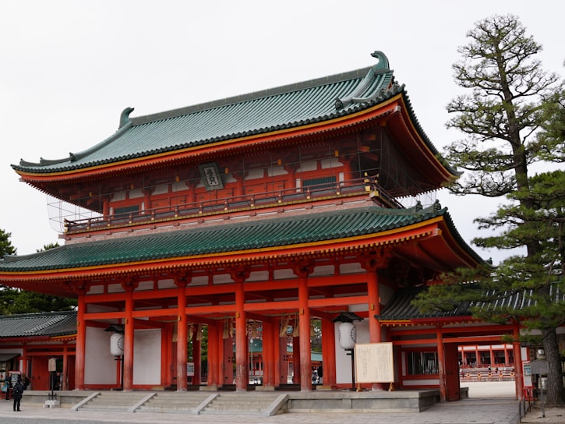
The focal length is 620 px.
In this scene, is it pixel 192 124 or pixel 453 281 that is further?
pixel 192 124

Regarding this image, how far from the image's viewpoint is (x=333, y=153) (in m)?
25.8

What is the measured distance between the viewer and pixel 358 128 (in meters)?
24.4

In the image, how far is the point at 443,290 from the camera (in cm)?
2000

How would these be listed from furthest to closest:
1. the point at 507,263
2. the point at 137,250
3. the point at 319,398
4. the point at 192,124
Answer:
1. the point at 192,124
2. the point at 137,250
3. the point at 319,398
4. the point at 507,263

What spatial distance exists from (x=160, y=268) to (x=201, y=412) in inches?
225

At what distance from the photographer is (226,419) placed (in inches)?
795

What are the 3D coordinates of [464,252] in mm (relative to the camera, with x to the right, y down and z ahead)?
(7160, 1618, 24391)

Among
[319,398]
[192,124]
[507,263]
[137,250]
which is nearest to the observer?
[507,263]

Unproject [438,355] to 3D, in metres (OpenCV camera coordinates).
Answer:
(5.74, 5.30, 22.65)

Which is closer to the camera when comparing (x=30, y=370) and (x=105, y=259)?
(x=105, y=259)

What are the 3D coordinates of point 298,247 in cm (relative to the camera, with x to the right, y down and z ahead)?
(58, 126, 2180)

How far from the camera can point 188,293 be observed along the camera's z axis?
25.8 metres

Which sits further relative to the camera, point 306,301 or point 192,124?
point 192,124

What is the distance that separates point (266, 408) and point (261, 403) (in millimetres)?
747

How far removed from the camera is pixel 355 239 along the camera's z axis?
2100cm

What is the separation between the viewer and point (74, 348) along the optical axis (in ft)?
104

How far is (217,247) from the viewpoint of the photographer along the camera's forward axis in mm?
23114

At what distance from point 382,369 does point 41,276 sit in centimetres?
1488

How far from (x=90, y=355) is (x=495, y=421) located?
18482mm

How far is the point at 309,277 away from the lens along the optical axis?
77.9 feet

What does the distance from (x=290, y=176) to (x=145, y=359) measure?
11.2 metres

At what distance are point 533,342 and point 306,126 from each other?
11.7m
